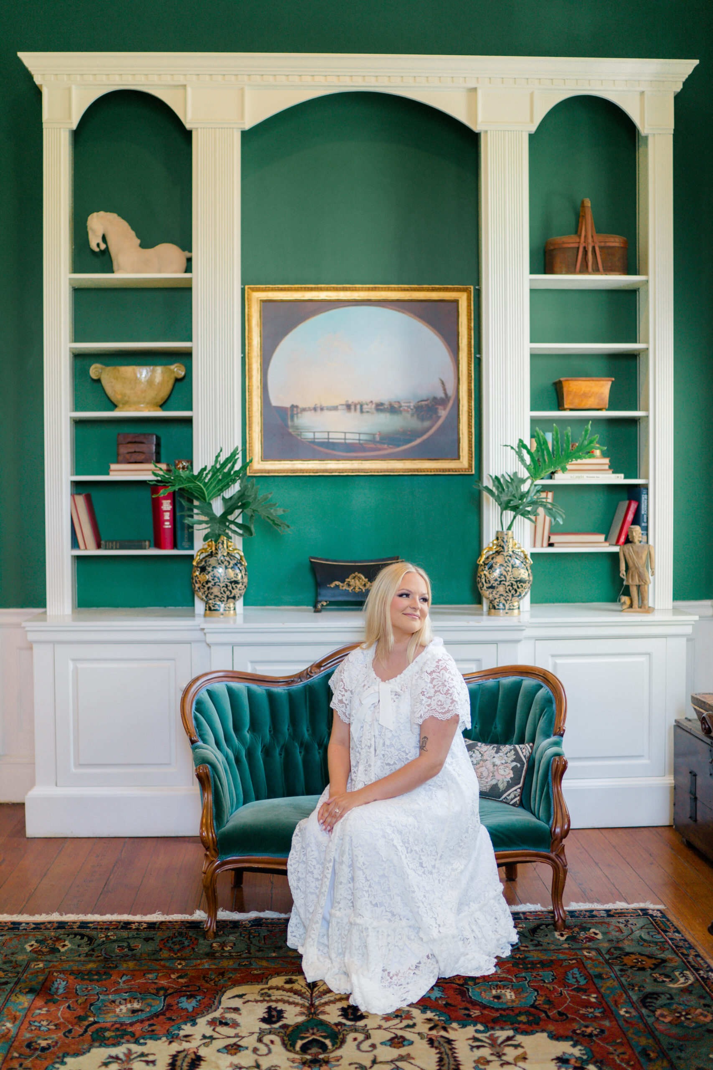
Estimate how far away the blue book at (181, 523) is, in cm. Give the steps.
Edge pixels: (178, 493), (179, 550)
Physical span ≈ 28.8 cm
Apparent span = √((179 - 178)² + (550 - 493)²) = 57 px
Focal length ≈ 820 px
Depth = focal length × physical span / apparent span = 820 × 28.8 / 57 = 414.3 cm
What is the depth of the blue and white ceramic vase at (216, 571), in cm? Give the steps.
Edge pixels: (221, 535), (221, 617)
Physical span ≈ 38.2 cm
Apparent span = 617 - 535 = 82 px
Depth = focal length × physical span / apparent span = 820 × 38.2 / 82 = 382.0 cm
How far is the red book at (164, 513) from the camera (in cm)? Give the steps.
Edge pixels: (161, 486), (162, 549)
Physical span ≈ 30.7 cm
Apparent span = √((162 - 161)² + (549 - 486)²) = 63 px
Depth = focal length × physical span / apparent span = 820 × 30.7 / 63 = 399.6 cm
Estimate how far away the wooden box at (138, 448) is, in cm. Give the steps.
Edge pixels: (117, 448), (160, 448)
Physical span ≈ 21.5 cm
Apparent span = 160 - 117 = 43 px
Depth = focal length × physical span / apparent span = 820 × 21.5 / 43 = 410.0 cm
